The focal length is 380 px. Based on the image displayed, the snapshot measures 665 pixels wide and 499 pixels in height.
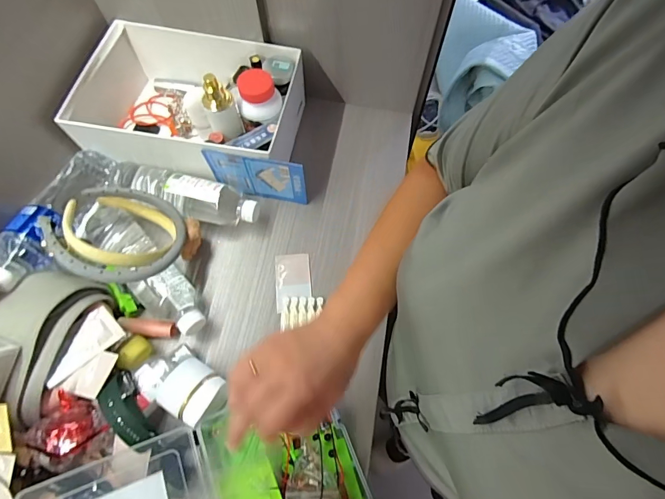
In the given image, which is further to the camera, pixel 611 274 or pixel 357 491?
pixel 357 491

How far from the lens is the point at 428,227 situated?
0.285 meters

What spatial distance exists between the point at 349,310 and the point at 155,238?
0.368m

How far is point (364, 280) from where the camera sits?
369 mm

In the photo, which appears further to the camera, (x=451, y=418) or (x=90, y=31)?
(x=90, y=31)

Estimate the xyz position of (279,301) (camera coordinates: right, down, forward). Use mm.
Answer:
(-74, 74, 544)

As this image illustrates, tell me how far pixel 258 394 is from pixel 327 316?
0.091m

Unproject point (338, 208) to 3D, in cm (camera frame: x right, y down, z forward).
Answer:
(1.2, -6.6, 61.9)

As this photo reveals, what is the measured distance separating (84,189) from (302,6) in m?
0.409

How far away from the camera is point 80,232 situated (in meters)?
0.558

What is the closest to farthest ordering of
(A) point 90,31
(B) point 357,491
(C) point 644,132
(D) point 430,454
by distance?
(C) point 644,132 < (D) point 430,454 < (B) point 357,491 < (A) point 90,31

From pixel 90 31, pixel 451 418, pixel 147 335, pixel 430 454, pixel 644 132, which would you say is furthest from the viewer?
pixel 90 31

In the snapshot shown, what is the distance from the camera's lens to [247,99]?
541 millimetres

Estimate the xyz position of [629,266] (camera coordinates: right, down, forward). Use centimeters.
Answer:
(13.4, 0.8, 16.4)

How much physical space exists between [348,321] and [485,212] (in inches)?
6.71

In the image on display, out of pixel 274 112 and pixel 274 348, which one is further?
pixel 274 112

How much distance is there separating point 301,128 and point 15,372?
51.0 cm

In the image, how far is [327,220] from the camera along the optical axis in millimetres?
602

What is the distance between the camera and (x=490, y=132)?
0.290 metres

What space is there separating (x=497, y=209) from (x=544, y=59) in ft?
0.377

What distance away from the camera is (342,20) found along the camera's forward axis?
0.603 m

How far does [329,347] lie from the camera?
0.337 metres

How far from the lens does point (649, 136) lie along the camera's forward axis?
0.162 meters
